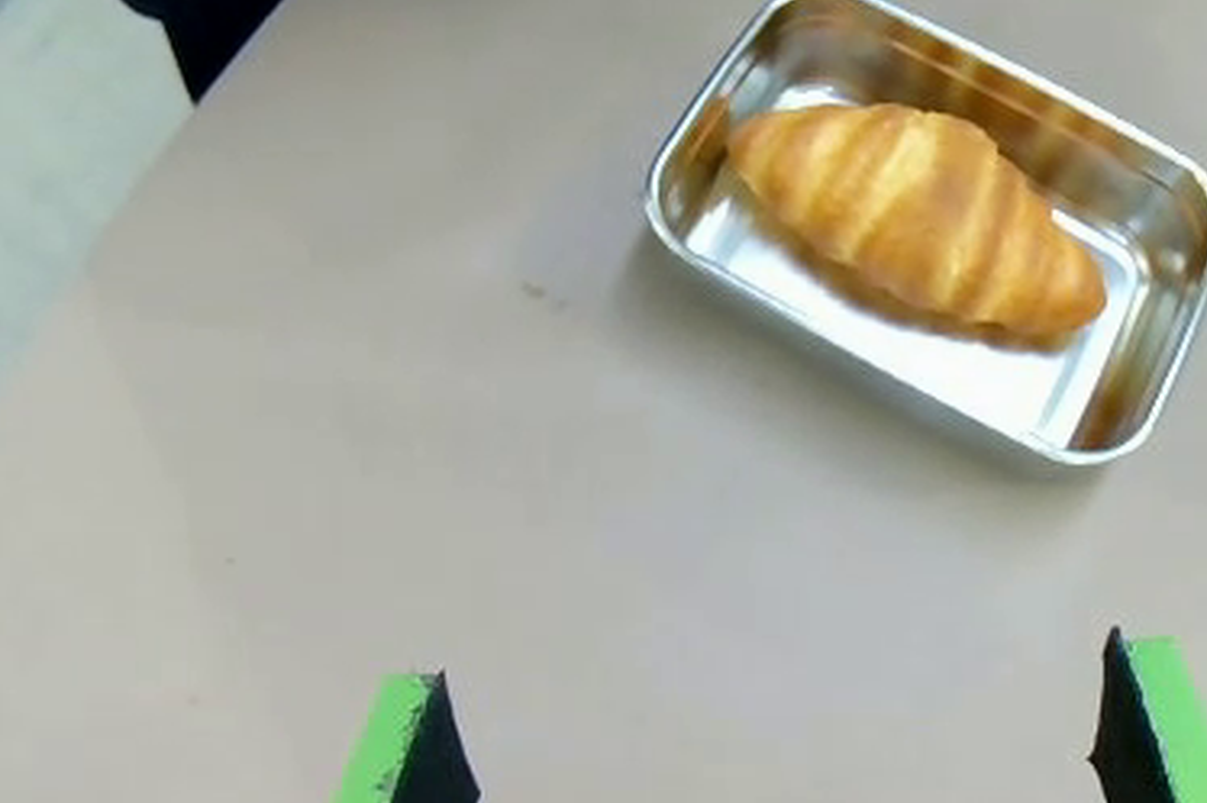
Q1. I'm about to grab the golden croissant-shaped bread at (895, 195). How wide is it, in inches? No need to be exact. Number only.
A1. 3

Q2. How long is the golden croissant-shaped bread at (895, 195), as best you can tell, in inches? No need to be exact. Number only.
A2. 6

Q3. From the camera, how far is the golden croissant-shaped bread at (895, 195), in inches? No need to be exact. Number only.
A3. 16

